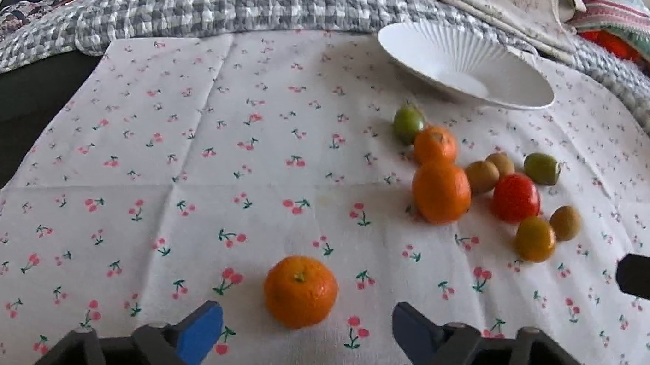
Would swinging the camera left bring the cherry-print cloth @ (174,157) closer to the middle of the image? yes
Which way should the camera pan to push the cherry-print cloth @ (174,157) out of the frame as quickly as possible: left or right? right
